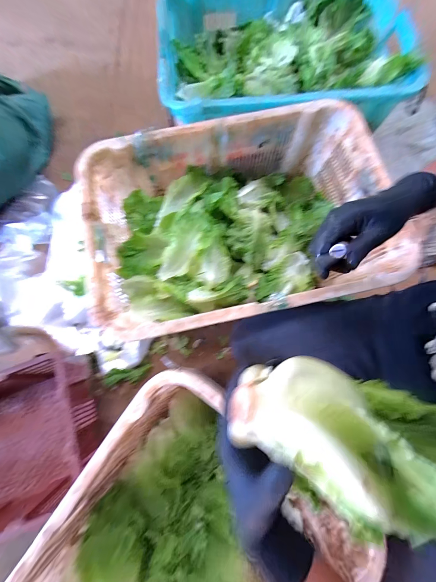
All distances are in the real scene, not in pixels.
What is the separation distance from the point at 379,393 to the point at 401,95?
79.4cm

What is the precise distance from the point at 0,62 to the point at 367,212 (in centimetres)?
194.5

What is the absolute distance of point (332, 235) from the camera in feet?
0.776

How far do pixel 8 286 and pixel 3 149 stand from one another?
0.556 meters

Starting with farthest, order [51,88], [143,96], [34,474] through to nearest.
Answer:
[143,96]
[51,88]
[34,474]

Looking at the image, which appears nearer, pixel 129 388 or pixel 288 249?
pixel 288 249

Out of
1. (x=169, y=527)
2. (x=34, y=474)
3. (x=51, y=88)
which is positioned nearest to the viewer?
(x=169, y=527)

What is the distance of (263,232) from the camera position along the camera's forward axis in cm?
68.6

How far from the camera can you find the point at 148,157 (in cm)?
57.9

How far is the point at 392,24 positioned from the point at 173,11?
2.327 feet

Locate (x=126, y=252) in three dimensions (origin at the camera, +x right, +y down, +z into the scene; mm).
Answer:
(-252, -105, 604)

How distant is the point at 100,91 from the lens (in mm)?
1104

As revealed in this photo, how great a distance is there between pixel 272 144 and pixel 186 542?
1.046 meters

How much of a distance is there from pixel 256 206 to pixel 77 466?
31.09 inches

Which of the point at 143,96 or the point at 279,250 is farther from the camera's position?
the point at 143,96

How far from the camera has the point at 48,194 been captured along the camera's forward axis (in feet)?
3.297

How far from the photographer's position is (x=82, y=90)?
1.075 metres

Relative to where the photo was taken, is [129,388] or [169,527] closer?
[169,527]

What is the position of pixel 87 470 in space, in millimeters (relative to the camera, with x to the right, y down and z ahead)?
(-224, 308, 377)

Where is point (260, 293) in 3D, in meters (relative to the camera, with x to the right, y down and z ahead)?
(0.124, 0.006, 0.640)

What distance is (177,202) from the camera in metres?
0.624

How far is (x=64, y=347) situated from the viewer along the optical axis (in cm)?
77.4

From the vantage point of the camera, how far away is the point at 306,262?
2.298 ft
